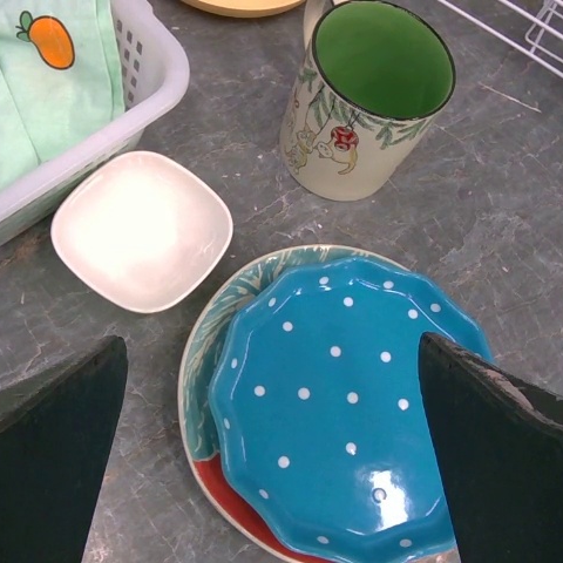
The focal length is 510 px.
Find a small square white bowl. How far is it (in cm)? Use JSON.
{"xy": [142, 225], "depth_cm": 35.7}
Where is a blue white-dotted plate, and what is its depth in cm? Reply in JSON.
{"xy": [314, 389], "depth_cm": 33.6}
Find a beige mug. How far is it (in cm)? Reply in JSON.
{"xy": [373, 87], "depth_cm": 40.1}
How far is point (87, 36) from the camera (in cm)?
32.3
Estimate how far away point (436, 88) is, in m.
0.35
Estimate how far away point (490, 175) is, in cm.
46.1
